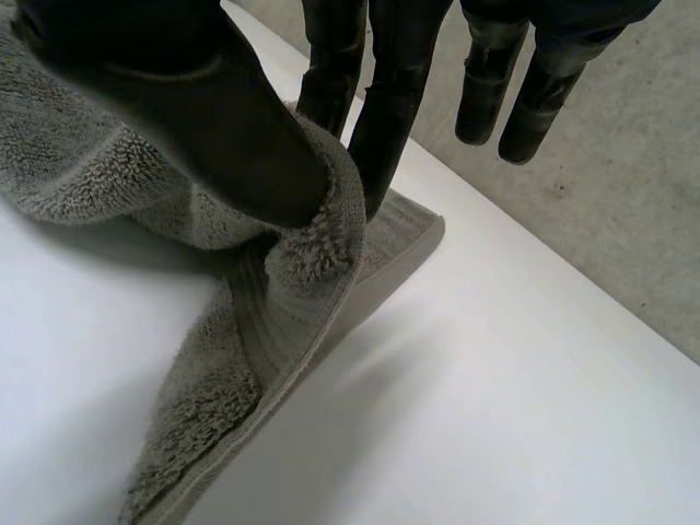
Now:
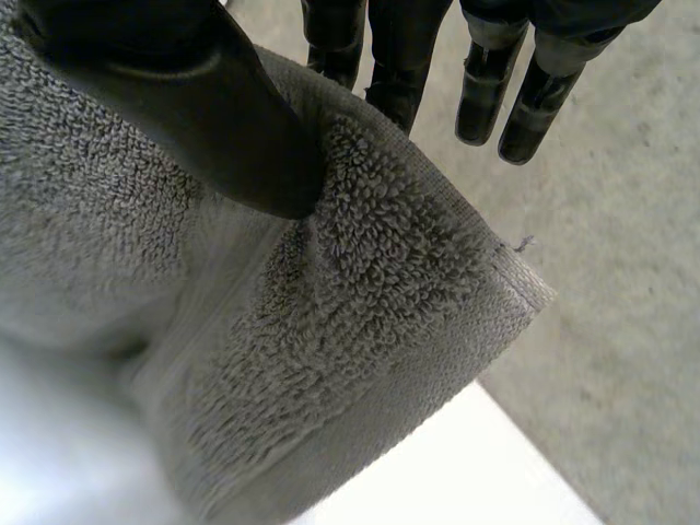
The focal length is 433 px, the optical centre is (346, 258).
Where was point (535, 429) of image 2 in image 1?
[650, 310]
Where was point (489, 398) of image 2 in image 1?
[595, 285]
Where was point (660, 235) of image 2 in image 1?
out of view
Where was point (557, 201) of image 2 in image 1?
[660, 55]
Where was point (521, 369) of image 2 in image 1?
[628, 249]
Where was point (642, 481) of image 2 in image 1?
out of view
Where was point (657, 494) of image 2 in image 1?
out of view
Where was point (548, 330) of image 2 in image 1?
[658, 202]
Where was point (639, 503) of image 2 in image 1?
out of view
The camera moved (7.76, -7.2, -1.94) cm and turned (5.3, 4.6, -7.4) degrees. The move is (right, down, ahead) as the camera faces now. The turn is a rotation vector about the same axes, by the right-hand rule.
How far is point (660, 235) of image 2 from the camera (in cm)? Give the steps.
Match in image 1: out of view, so can't triangulate
Depth ≈ 54.0 cm
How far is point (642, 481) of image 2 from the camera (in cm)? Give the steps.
Match in image 1: out of view, so can't triangulate
Depth ≈ 56.0 cm
